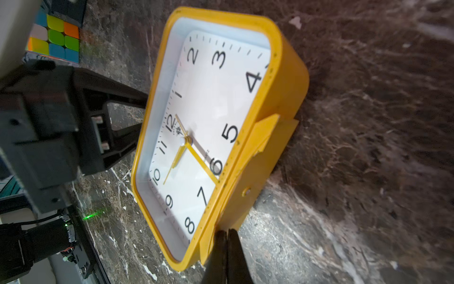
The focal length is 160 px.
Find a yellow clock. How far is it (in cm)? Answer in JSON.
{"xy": [230, 78], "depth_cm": 9.7}
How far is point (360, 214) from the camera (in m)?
0.098
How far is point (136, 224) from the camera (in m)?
0.232
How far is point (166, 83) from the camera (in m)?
0.125
